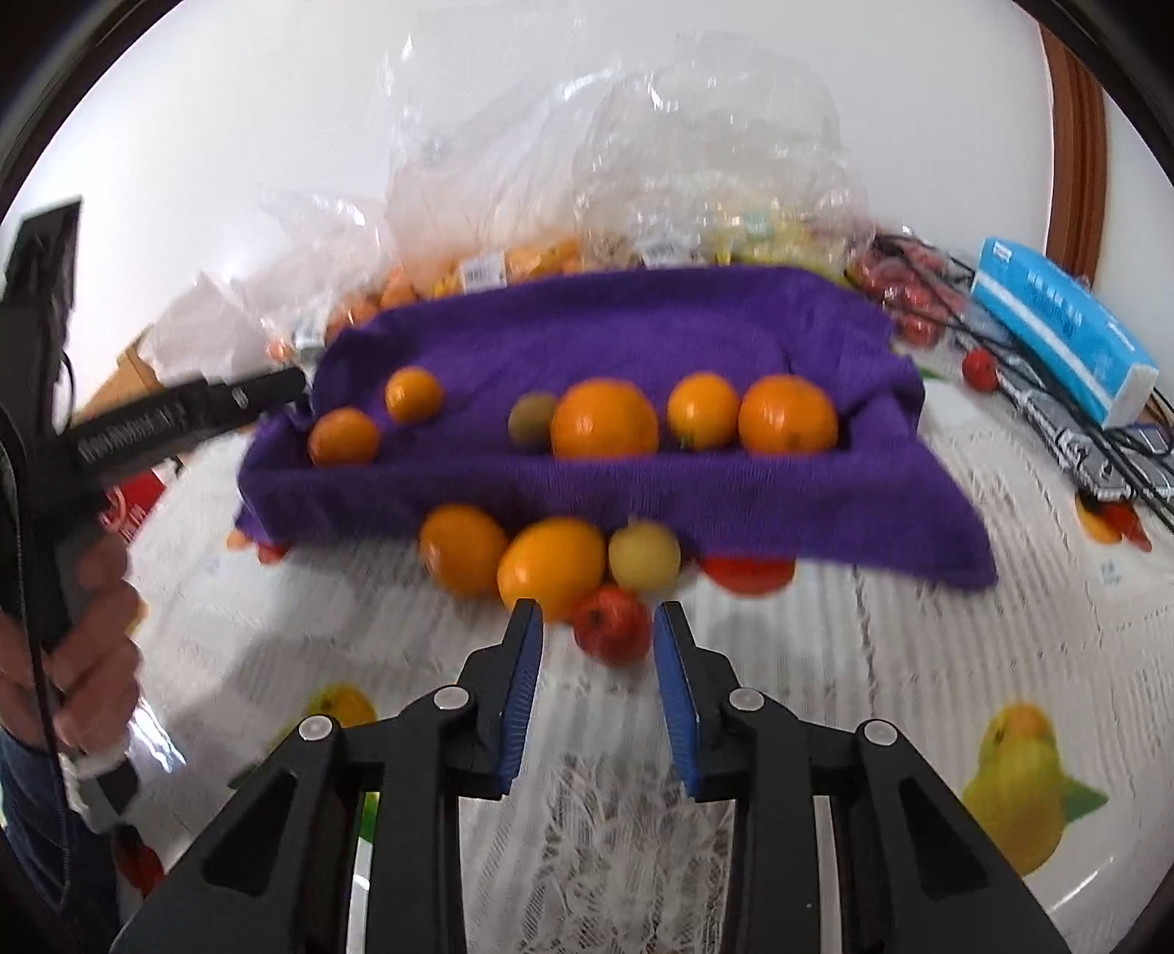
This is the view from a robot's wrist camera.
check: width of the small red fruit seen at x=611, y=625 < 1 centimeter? no
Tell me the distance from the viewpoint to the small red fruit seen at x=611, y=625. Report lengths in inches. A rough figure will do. 5 inches
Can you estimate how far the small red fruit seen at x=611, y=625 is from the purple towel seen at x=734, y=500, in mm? 58 millimeters
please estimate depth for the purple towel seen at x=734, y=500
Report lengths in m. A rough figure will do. 0.15 meters
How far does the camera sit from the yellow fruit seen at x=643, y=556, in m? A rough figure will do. 0.15 meters
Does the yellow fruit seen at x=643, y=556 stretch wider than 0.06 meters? no
